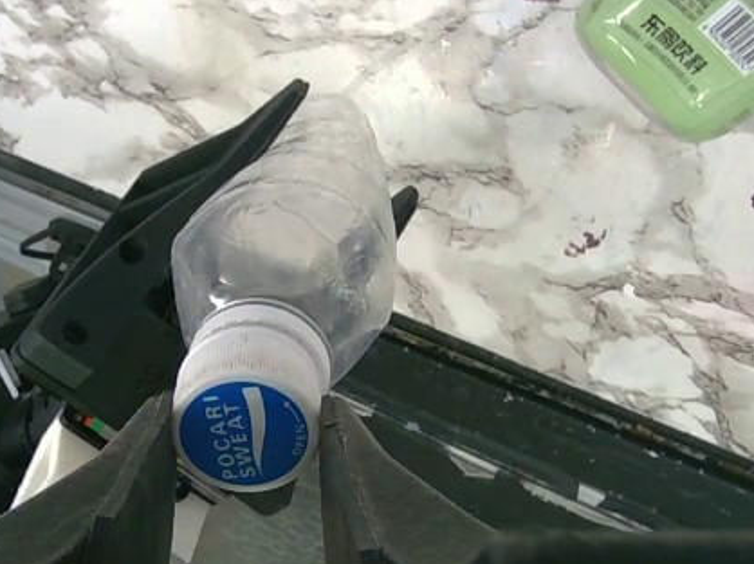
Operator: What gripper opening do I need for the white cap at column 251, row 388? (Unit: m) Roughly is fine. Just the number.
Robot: 0.03
